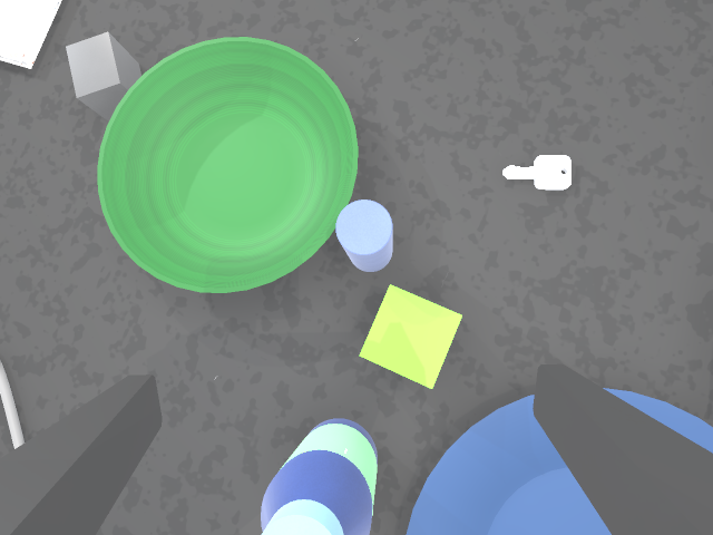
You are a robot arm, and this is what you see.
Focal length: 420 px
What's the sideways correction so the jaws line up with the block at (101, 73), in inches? Left by 6 in
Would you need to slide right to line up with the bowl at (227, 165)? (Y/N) N
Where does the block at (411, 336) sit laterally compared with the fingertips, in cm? Right by 3 cm
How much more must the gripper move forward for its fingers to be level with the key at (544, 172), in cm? Approx. 18 cm
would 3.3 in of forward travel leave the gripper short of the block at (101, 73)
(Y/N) Y
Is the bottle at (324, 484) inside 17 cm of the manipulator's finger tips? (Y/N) Y
